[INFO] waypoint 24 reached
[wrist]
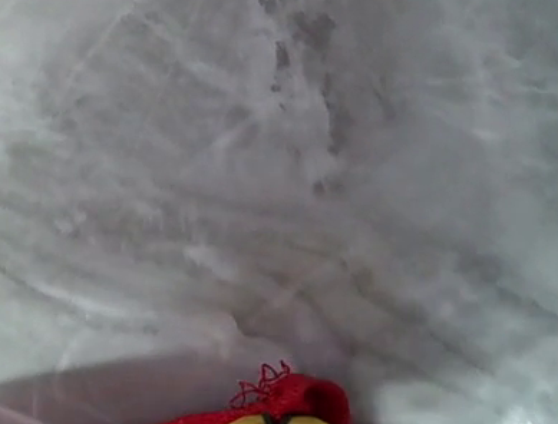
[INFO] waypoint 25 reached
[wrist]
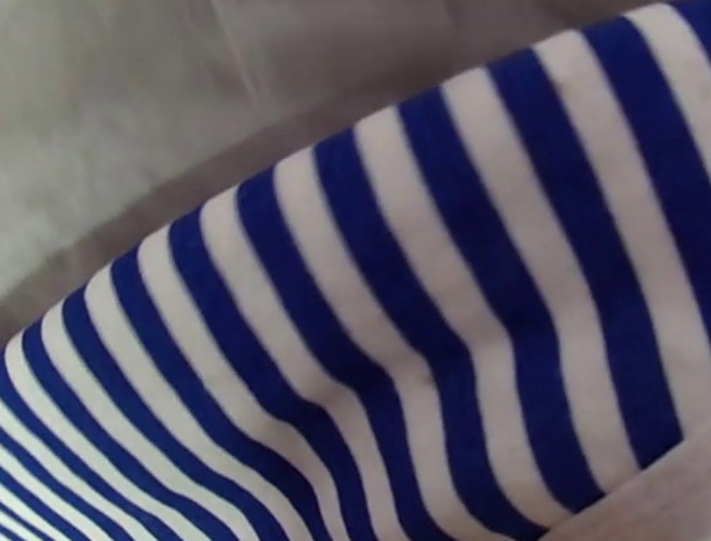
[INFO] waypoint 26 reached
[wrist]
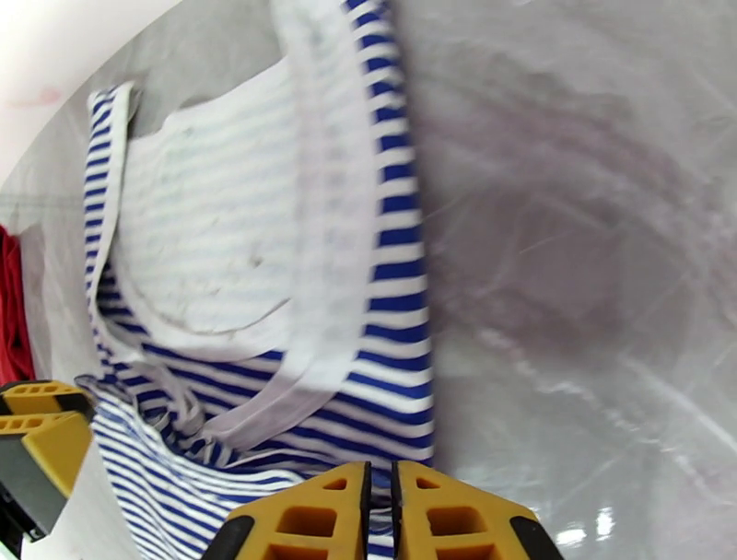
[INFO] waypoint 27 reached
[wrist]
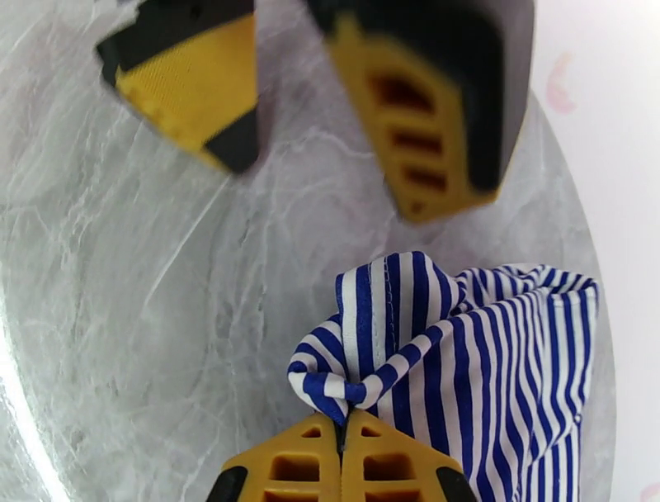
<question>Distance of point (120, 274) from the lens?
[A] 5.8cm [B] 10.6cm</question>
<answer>B</answer>
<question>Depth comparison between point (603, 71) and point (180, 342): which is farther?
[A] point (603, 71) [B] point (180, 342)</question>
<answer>A</answer>
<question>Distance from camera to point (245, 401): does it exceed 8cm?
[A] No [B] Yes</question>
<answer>B</answer>
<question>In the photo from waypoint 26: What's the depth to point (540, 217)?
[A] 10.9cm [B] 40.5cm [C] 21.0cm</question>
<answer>A</answer>
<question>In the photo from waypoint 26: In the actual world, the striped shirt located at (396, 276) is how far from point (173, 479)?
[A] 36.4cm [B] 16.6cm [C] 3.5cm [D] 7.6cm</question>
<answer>B</answer>
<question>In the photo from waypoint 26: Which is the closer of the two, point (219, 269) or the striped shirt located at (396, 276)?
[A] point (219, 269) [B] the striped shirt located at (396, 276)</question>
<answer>B</answer>
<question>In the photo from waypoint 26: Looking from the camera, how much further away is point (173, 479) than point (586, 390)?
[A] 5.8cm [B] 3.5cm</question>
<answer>A</answer>
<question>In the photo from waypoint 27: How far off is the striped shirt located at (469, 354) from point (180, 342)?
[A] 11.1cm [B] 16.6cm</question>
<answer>A</answer>
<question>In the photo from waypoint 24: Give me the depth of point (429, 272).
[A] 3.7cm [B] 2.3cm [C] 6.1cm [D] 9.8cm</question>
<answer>D</answer>
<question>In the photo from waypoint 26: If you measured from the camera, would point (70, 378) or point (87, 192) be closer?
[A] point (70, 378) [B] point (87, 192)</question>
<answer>B</answer>
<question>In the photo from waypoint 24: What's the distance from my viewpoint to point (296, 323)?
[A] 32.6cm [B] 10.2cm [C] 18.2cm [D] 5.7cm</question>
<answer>B</answer>
